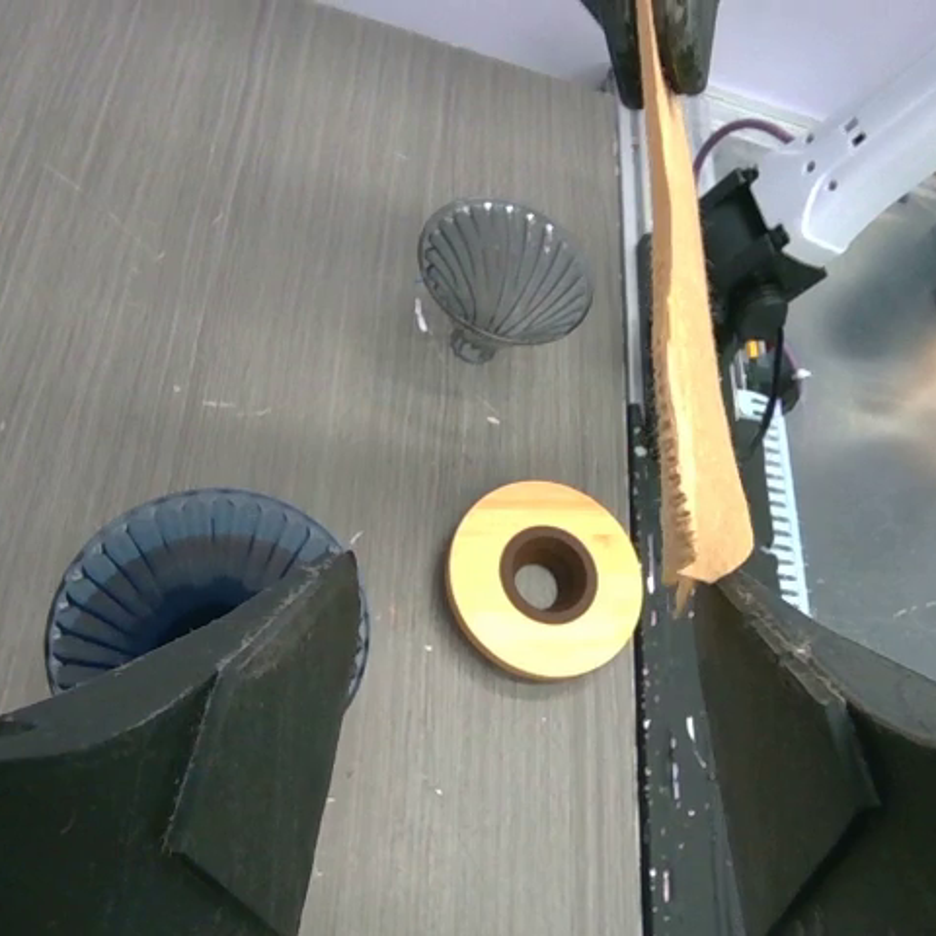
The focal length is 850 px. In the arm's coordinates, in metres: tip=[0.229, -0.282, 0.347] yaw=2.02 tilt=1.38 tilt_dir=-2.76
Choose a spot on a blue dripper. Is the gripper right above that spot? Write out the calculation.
Blue dripper: pixel (168, 574)
Going straight down, the gripper lands at: (335, 802)
Error right in the picture ≈ -0.080 m
Error up in the picture ≈ 0.053 m
Picture right, in the arm's axes = (cos(yaw), sin(yaw)) = (cos(2.02), sin(2.02)) = (-0.434, 0.901)
Picture up, in the arm's axes = (-sin(yaw), cos(yaw)) = (-0.901, -0.434)
Move = error right * picture right + error up * picture up = -0.080 * (-0.434, 0.901) + 0.053 * (-0.901, -0.434) = (-0.013, -0.095) m
Goal = tip + move = (0.229, -0.282) + (-0.013, -0.095) = (0.216, -0.377) m
Distance to move = sqrt((-0.013)^2 + (-0.095)^2) = 0.096 m
Lined up (within 0.02 m)? 0.096 >= 0.02, so no
